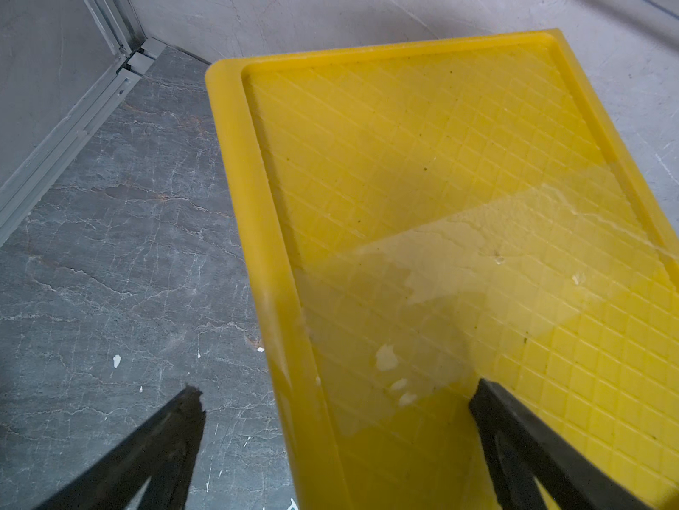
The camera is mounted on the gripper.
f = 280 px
depth of the spot at (660, 32) (m): 0.20
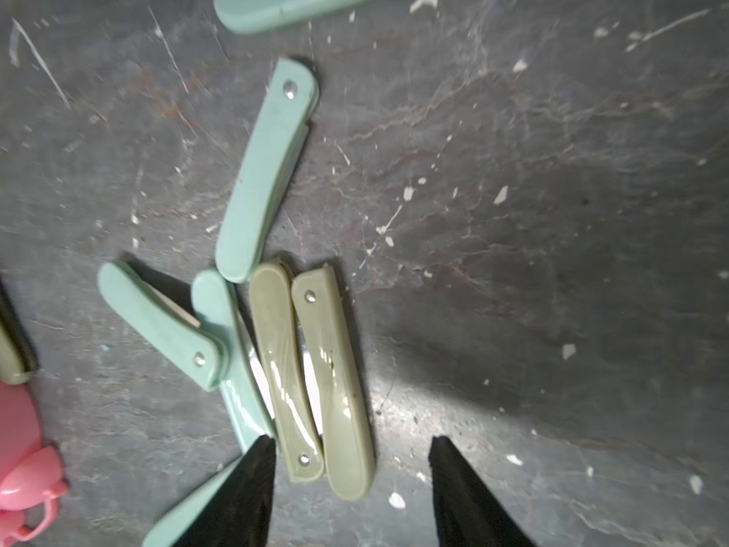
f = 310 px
depth of the spot at (227, 230) (m): 0.14
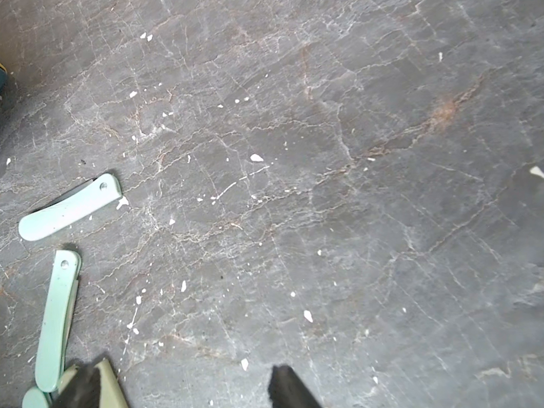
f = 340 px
depth of the spot at (328, 235) (m): 0.24
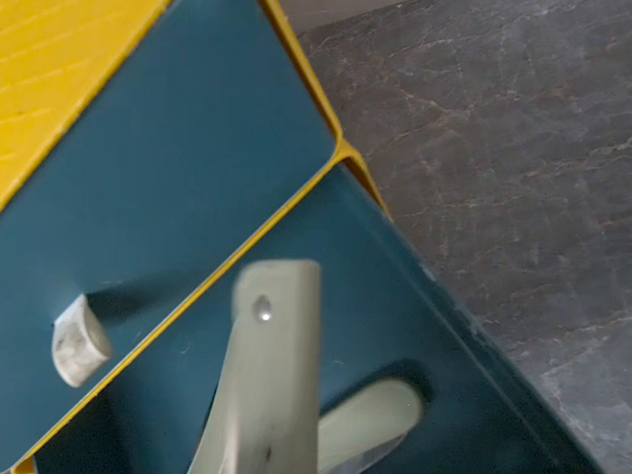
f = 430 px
depth of the spot at (434, 48) (m): 0.33
